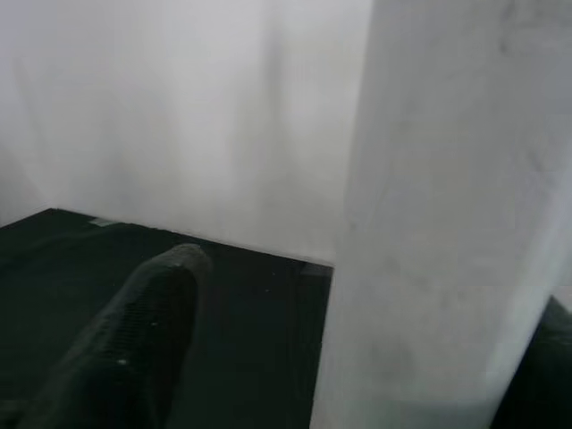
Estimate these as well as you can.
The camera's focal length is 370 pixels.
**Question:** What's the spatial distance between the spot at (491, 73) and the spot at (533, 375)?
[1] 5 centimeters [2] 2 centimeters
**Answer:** 1

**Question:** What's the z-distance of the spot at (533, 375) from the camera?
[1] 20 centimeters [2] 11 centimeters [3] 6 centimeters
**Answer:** 3

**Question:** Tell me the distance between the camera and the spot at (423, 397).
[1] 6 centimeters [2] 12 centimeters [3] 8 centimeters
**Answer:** 1

